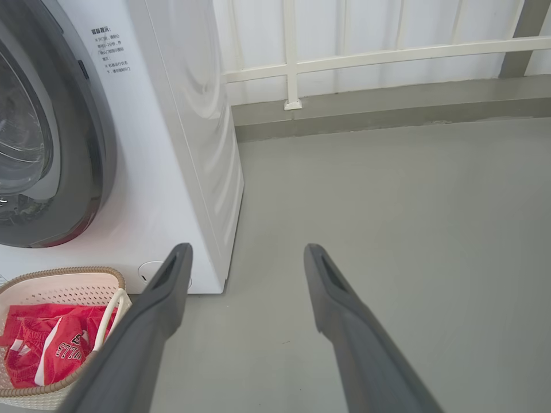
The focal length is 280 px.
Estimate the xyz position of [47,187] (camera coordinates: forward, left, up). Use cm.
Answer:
(35.4, 31.9, 2.7)

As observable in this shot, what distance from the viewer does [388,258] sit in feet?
1.994

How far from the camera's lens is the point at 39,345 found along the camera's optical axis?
0.415 m

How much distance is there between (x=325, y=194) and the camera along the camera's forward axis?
796 mm

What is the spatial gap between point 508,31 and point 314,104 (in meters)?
0.662

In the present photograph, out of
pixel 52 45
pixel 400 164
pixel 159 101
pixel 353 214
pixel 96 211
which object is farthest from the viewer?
pixel 400 164

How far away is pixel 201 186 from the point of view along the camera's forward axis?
0.440 metres

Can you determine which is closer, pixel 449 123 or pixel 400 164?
pixel 400 164

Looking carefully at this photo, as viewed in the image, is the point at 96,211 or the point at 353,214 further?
the point at 353,214

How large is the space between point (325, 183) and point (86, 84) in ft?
2.171

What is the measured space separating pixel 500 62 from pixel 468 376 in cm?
122.6

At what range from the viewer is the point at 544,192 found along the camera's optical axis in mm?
722

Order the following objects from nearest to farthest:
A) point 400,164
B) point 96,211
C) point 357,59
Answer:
1. point 96,211
2. point 400,164
3. point 357,59

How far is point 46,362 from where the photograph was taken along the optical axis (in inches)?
14.71

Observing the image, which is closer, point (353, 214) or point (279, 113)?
point (353, 214)

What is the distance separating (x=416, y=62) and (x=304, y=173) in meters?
0.677

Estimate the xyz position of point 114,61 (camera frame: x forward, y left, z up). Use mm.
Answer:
(278, 172, 156)

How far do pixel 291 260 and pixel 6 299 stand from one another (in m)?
0.566

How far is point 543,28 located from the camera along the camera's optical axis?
96.9 cm

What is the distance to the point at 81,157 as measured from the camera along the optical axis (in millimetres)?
316

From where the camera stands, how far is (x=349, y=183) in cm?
82.6

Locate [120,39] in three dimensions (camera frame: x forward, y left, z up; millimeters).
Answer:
(266, 158, 173)

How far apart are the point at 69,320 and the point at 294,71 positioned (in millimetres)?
978
